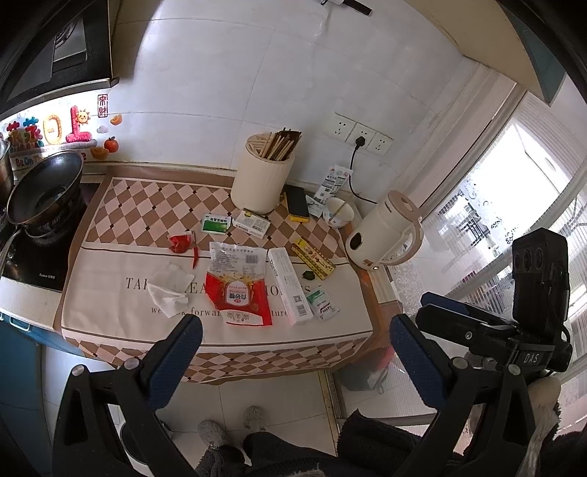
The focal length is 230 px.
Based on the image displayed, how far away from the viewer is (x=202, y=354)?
0.429 metres

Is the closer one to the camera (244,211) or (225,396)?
(244,211)

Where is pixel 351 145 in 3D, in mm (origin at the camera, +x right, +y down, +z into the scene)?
(205, -361, 717)

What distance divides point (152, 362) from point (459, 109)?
963 mm

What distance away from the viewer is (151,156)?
1.913ft

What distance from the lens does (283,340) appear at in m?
0.506

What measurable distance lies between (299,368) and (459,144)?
3.147 feet

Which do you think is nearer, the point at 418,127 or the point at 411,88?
the point at 411,88

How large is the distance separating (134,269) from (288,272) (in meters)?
0.409

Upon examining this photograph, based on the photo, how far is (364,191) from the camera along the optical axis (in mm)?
925

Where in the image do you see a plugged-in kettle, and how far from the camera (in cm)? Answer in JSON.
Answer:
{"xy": [385, 231], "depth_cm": 59.2}

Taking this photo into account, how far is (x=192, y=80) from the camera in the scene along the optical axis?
0.427 metres

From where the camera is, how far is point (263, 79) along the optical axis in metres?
0.481

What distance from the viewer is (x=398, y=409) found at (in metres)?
0.709

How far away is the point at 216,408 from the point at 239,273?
2.881 feet

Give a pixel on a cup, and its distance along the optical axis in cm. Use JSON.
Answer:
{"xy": [338, 213], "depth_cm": 82.1}

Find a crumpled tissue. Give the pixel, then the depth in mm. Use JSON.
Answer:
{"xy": [169, 290], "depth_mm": 457}

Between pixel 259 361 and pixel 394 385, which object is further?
pixel 394 385

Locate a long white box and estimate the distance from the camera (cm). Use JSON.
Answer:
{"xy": [290, 284], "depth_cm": 57.1}

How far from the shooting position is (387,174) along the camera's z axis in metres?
0.848

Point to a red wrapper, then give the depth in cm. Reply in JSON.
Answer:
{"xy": [180, 242], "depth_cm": 52.4}

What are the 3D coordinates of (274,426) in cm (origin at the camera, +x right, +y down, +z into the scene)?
(-11.2, 100.0, 92.0)

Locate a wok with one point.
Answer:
(44,187)
